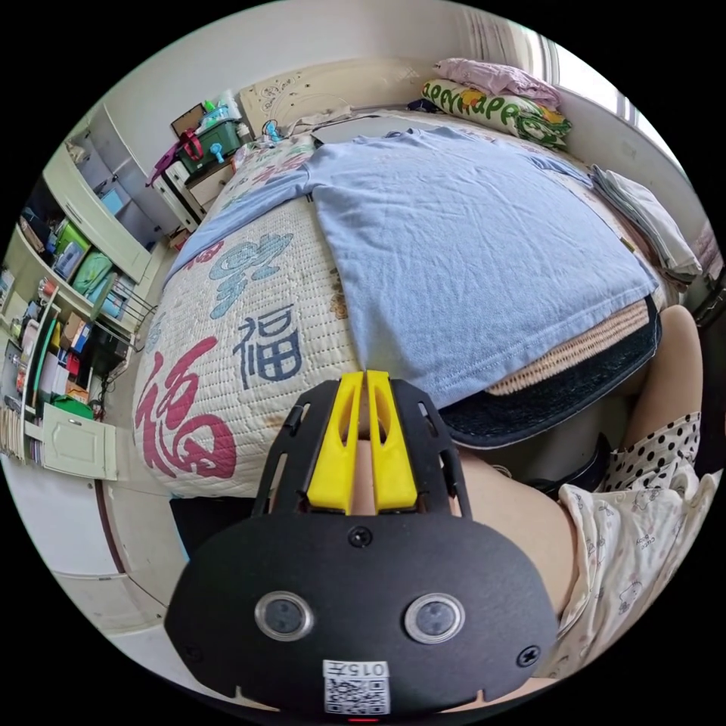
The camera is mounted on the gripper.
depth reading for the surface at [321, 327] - 0.229 metres.
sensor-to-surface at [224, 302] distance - 0.282 metres.
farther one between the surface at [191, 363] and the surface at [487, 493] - The surface at [191, 363].
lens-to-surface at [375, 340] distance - 0.209 metres.
